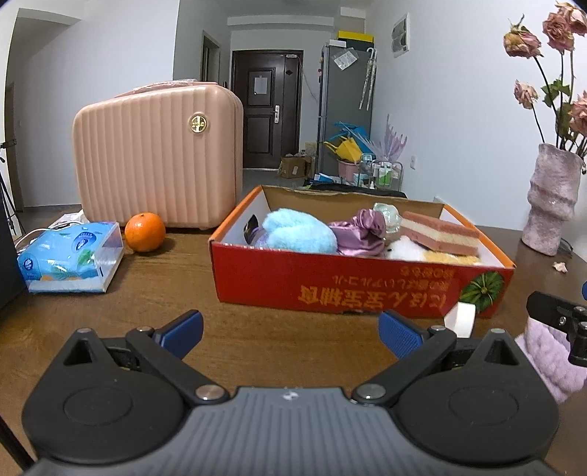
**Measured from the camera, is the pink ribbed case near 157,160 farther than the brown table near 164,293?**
Yes.

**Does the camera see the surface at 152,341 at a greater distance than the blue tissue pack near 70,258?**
No.

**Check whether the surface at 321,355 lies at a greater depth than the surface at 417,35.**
No.

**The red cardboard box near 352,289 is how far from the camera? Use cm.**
Around 25.3 cm.

